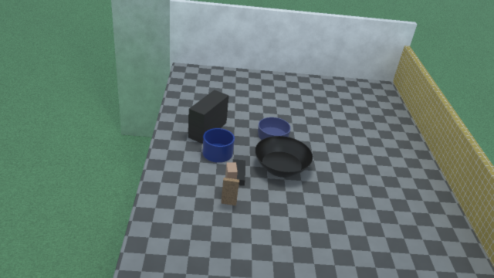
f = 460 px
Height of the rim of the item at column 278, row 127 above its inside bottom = 33 mm
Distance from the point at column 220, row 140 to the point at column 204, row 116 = 90 mm
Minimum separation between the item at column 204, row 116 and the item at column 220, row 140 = 15 mm
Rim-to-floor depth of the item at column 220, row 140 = 49 mm
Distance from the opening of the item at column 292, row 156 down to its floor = 36 mm
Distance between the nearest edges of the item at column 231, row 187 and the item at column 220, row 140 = 144 mm
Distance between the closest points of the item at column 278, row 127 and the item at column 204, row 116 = 99 mm
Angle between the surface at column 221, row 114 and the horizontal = 90 degrees
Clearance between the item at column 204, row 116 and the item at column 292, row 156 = 147 mm
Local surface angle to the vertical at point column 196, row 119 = 0 degrees
